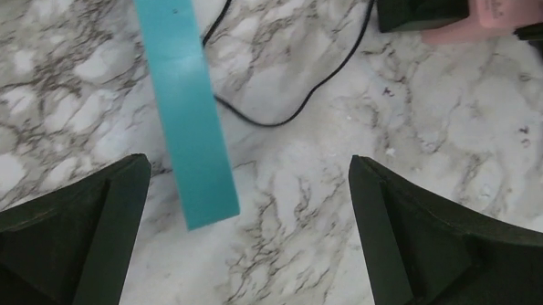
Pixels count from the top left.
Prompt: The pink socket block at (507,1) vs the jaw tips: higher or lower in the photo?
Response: higher

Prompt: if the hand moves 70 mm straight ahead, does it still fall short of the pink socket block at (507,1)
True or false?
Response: true

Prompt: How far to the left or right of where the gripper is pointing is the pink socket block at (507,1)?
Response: right: 17.0 cm

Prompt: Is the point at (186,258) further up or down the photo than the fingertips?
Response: down

